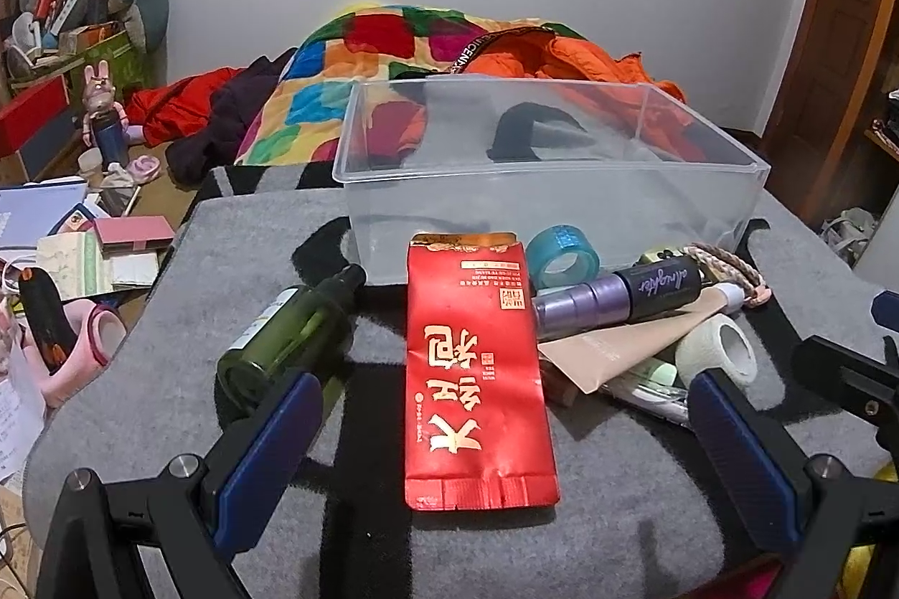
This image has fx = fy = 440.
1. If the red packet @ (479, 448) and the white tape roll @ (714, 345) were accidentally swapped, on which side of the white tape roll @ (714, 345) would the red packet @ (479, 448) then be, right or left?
Right.
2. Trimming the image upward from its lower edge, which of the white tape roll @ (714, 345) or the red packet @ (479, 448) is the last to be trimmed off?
The white tape roll.
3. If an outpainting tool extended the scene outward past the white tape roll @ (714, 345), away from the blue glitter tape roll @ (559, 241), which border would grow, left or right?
Right.
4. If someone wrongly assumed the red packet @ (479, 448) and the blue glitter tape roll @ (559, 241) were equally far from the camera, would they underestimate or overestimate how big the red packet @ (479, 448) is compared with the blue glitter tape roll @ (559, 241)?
Overestimate.
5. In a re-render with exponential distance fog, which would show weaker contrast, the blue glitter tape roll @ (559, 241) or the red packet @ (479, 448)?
The blue glitter tape roll.
